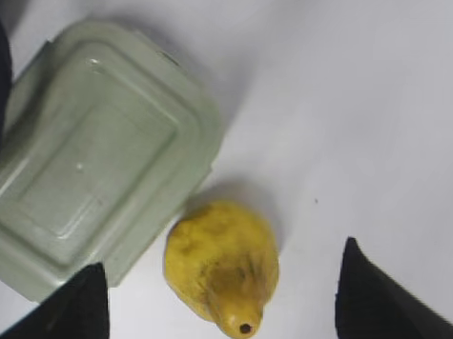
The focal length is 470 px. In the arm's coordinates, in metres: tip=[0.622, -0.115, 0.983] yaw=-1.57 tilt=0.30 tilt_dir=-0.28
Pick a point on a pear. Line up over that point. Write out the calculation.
Pear: at (224, 266)
Spot straight below the gripper: (195, 192)
Gap right in the image ≈ 0.012 m
Gap up in the image ≈ -0.030 m
Image right, in the arm's axes = (cos(yaw), sin(yaw)) = (cos(-1.57), sin(-1.57)) = (0.001, -1.000)
Image up, in the arm's axes = (-sin(yaw), cos(yaw)) = (1.000, 0.001)
Move = gap right · image right + gap up · image up = 0.012 · (0.001, -1.000) + (-0.030) · (1.000, 0.001) = (-0.030, -0.012) m
New position = tip + move = (0.622, -0.115) + (-0.030, -0.012) = (0.592, -0.127) m
Length of the move = √((-0.030)² + (-0.012)²) = 0.032 m
Lined up to begin with (within 0.02 m)? 0.032 ≥ 0.02, so no
